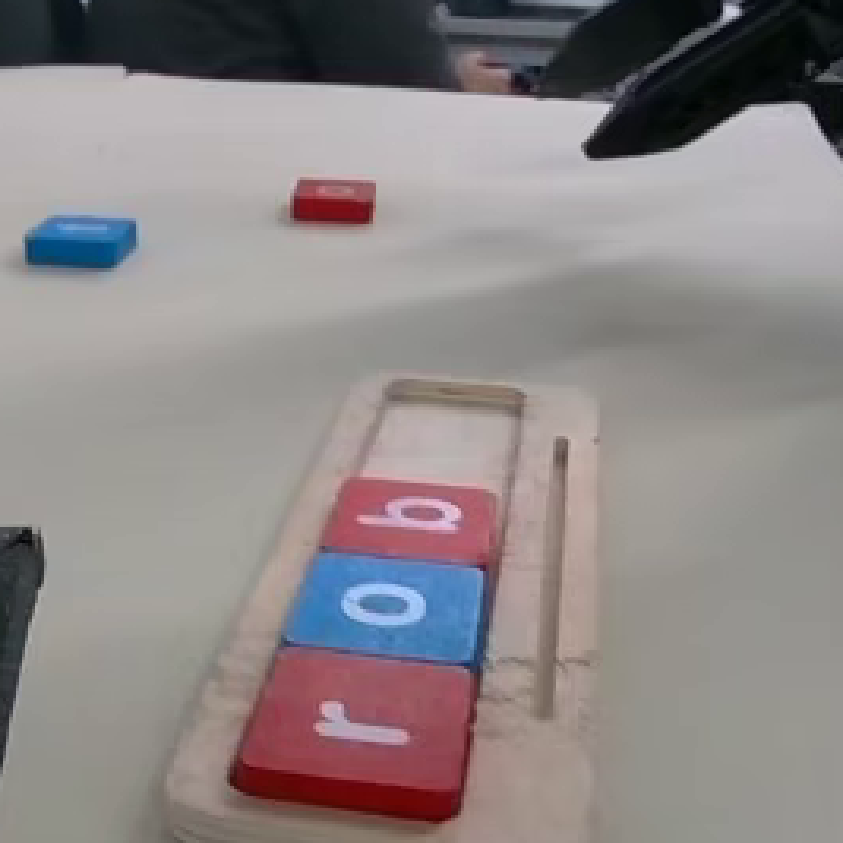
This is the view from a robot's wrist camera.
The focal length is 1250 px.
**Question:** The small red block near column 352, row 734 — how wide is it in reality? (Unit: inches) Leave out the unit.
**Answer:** 1.2

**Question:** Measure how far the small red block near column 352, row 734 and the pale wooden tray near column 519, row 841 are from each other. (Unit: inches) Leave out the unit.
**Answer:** 1.1

